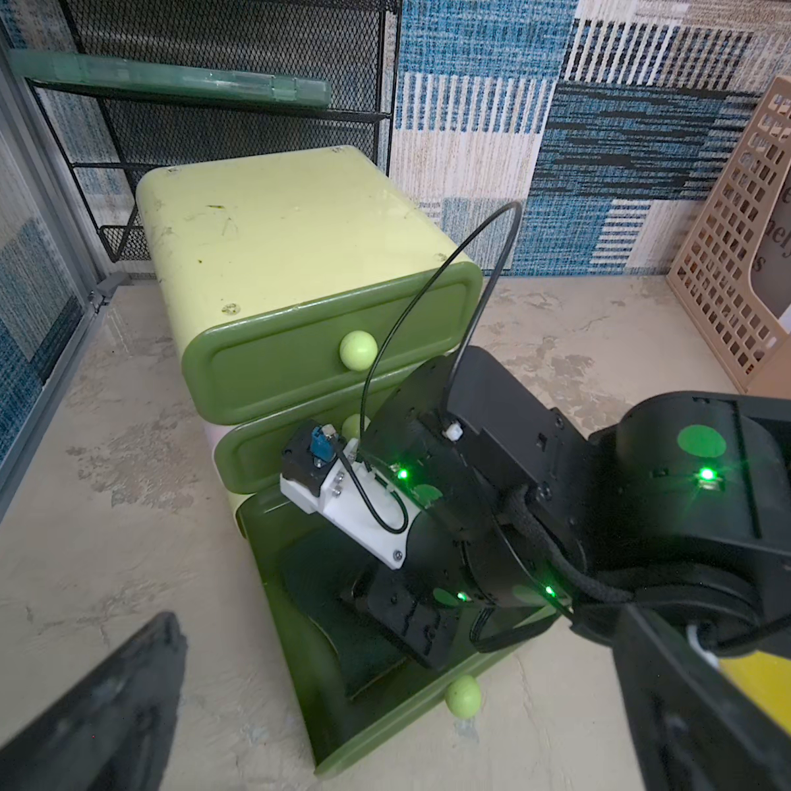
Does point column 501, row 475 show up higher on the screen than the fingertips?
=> yes
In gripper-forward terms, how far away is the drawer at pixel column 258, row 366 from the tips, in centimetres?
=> approx. 18.4cm
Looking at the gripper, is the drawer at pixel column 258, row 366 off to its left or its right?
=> left
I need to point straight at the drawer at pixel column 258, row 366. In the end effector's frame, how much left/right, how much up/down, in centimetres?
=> 9.1cm left; 2.5cm down
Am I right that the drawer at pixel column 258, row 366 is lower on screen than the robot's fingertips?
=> no
